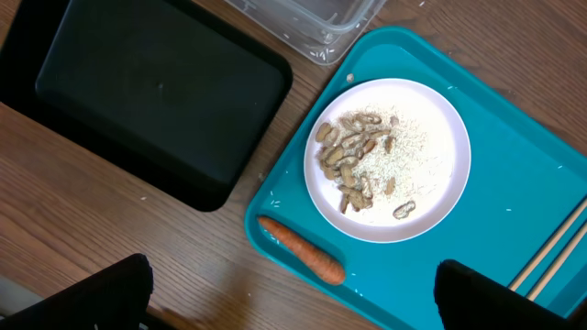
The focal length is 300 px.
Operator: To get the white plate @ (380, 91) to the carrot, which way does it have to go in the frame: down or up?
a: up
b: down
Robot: b: down
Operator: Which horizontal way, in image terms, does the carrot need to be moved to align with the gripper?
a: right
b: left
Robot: b: left
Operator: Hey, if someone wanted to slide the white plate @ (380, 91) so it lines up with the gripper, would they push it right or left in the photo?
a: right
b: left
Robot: b: left
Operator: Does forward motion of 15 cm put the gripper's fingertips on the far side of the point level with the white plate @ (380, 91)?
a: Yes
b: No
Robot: b: No
